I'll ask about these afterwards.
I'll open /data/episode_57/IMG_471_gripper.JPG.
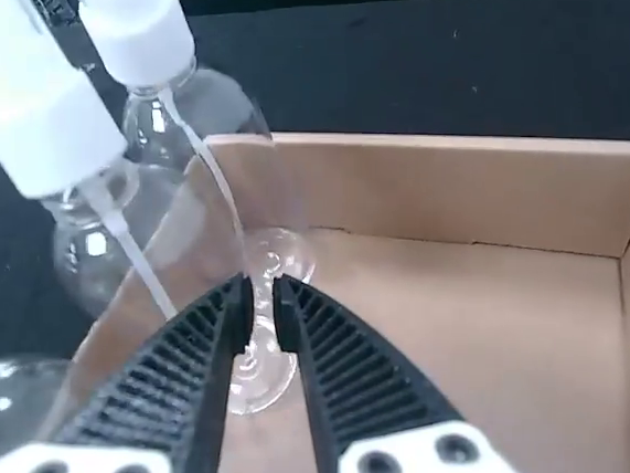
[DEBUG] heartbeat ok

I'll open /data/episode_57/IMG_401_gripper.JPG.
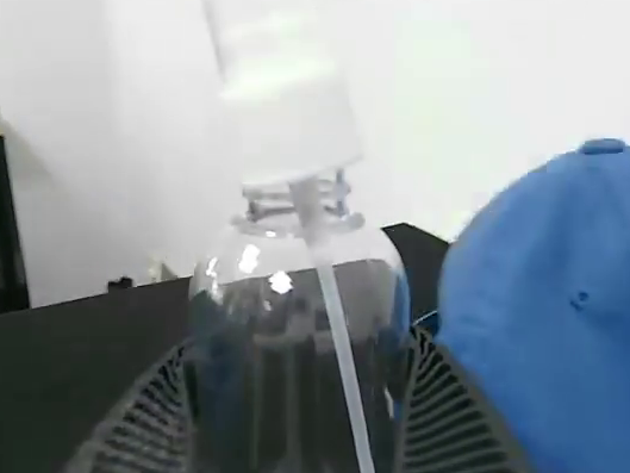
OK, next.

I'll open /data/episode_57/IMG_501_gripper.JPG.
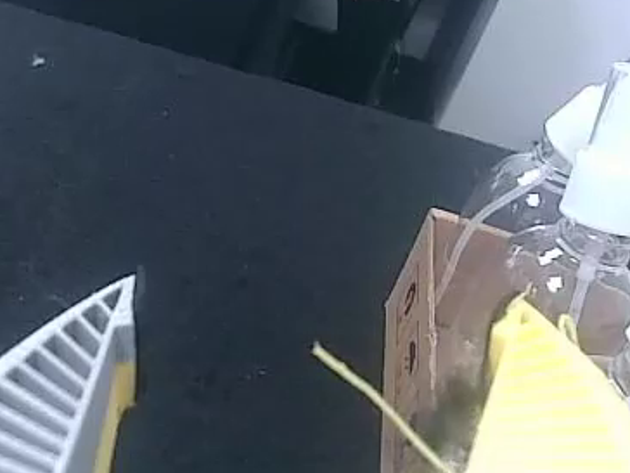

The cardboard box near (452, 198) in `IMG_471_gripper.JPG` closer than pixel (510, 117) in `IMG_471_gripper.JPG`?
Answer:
Yep.
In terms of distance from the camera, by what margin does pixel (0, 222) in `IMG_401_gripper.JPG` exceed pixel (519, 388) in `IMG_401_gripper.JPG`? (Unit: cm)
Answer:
131.3 cm.
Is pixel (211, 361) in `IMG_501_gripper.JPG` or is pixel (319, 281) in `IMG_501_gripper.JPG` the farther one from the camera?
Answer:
Pixel (319, 281) in `IMG_501_gripper.JPG`.
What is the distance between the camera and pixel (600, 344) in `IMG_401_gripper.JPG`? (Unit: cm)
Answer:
16.6 cm.
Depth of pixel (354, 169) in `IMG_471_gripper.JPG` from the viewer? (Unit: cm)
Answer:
19.0 cm.
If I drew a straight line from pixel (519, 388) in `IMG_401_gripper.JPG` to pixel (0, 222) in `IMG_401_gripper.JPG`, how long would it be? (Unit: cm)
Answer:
159.7 cm.
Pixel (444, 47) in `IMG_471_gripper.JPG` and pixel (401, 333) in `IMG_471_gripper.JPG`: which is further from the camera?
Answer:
Pixel (444, 47) in `IMG_471_gripper.JPG`.
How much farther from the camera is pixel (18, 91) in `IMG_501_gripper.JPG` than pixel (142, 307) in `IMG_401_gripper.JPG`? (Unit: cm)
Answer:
7.8 cm.
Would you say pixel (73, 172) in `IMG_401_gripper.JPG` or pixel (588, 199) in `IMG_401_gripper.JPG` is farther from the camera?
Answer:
Pixel (73, 172) in `IMG_401_gripper.JPG`.
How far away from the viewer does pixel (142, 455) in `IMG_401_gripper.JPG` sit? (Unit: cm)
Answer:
8.9 cm.
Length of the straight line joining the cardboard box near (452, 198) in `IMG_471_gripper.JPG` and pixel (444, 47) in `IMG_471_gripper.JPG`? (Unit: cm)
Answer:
11.9 cm.
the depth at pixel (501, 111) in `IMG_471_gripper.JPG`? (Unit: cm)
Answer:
23.2 cm.
